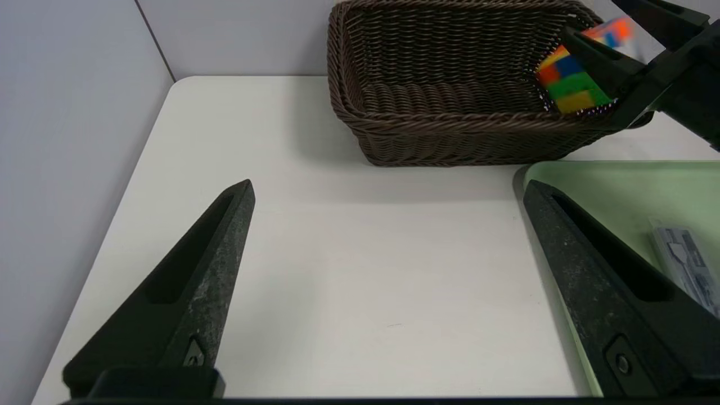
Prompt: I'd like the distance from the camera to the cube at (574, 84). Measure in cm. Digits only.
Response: 32.4

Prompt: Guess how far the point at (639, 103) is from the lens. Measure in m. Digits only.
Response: 0.269

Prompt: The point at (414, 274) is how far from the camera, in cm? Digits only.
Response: 33.5

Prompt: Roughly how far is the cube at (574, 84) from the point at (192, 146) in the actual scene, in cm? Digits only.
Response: 40.3

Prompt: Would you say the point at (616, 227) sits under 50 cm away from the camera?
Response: yes

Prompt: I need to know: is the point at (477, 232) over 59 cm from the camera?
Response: no

